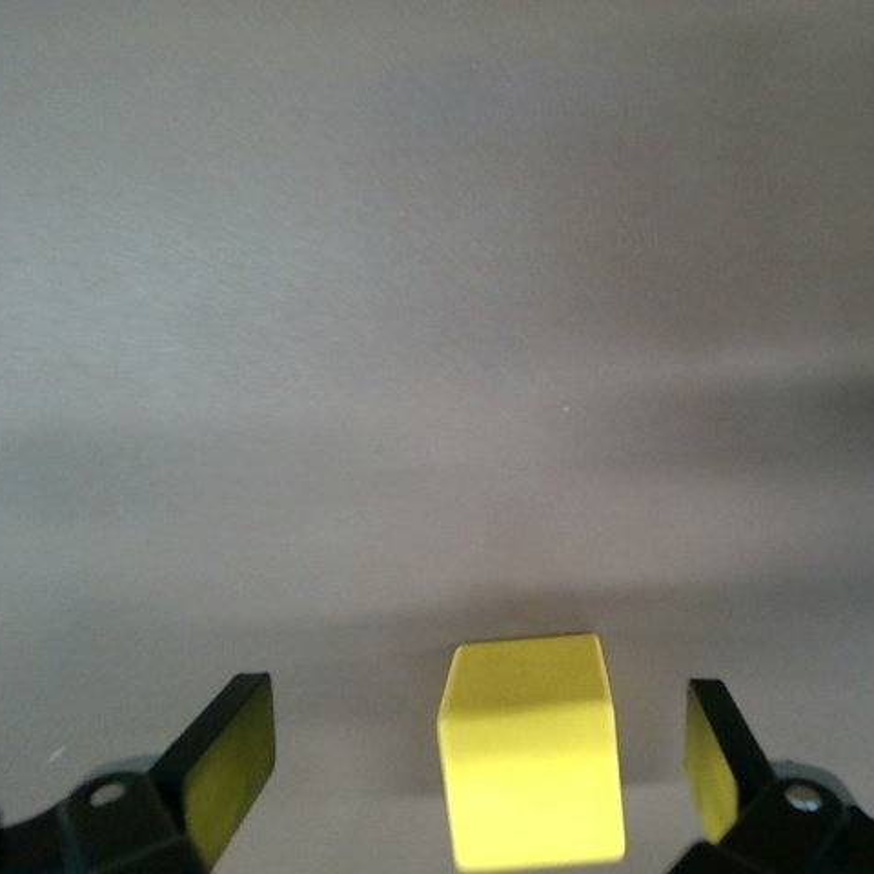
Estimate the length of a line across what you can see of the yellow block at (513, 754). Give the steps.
Actual size ≈ 4.9 cm
Edge pixels: (441, 762), (617, 745)
Apparent size = √((617 − 441)² + (762 − 745)²) = 177 px
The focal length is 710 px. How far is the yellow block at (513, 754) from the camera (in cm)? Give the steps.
Distance = focal length × actual size / apparent size = 710 × 4.9 / 177 = 19.7 cm
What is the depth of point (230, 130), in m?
0.222
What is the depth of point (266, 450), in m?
0.236
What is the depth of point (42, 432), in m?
0.236
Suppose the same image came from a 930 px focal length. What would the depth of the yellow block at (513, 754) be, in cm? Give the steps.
Distance = focal length × actual size / apparent size = 930 × 4.9 / 177 = 25.7 cm
